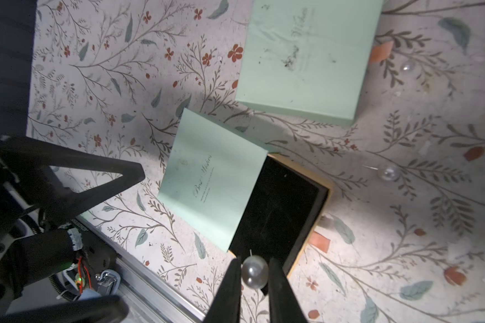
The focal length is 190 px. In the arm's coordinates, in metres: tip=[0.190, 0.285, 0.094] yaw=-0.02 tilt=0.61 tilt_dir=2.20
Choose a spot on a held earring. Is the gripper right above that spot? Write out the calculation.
Held earring: pixel (254, 273)
Going straight down, the gripper lands at: (258, 269)
Offset right in the picture: about 0.002 m
Offset up in the picture: about 0.004 m
Picture right, in the arm's axes = (cos(yaw), sin(yaw)) = (cos(-0.02), sin(-0.02)) = (1.000, -0.020)
Picture up, in the arm's axes = (-sin(yaw), cos(yaw)) = (0.020, 1.000)
Move = offset right * picture right + offset up * picture up = 0.002 * (1.000, -0.020) + 0.004 * (0.020, 1.000) = (0.002, 0.004) m
Target = tip + move = (0.190, 0.285) + (0.002, 0.004) = (0.192, 0.289) m
Length of the move = sqrt(0.002^2 + 0.004^2) = 0.004 m
Lined up (within 0.02 m)? 0.004 < 0.02, so yes
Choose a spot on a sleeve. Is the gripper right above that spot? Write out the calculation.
Sleeve: pixel (212, 178)
Going straight down, the gripper lands at: (258, 269)
Offset right in the picture: about -0.066 m
Offset up in the picture: about 0.039 m
Picture right, in the arm's axes = (cos(yaw), sin(yaw)) = (cos(-0.02), sin(-0.02)) = (1.000, -0.020)
Picture up, in the arm's axes = (-sin(yaw), cos(yaw)) = (0.020, 1.000)
Move = offset right * picture right + offset up * picture up = -0.066 * (1.000, -0.020) + 0.039 * (0.020, 1.000) = (-0.065, 0.040) m
Target = tip + move = (0.190, 0.285) + (-0.065, 0.040) = (0.125, 0.325) m
Length of the move = sqrt((-0.065)^2 + 0.040^2) = 0.076 m
Lined up (within 0.02 m)? 0.076 >= 0.02, so no
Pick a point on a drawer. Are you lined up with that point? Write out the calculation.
Drawer: pixel (278, 212)
Going straight down, the gripper lands at: (258, 269)
Offset right in the picture: about -0.004 m
Offset up in the picture: about 0.016 m
Picture right, in the arm's axes = (cos(yaw), sin(yaw)) = (cos(-0.02), sin(-0.02)) = (1.000, -0.020)
Picture up, in the arm's axes = (-sin(yaw), cos(yaw)) = (0.020, 1.000)
Move = offset right * picture right + offset up * picture up = -0.004 * (1.000, -0.020) + 0.016 * (0.020, 1.000) = (-0.004, 0.016) m
Target = tip + move = (0.190, 0.285) + (-0.004, 0.016) = (0.186, 0.301) m
Length of the move = sqrt((-0.004)^2 + 0.016^2) = 0.016 m
Lined up (within 0.02 m)? 0.016 < 0.02, so yes
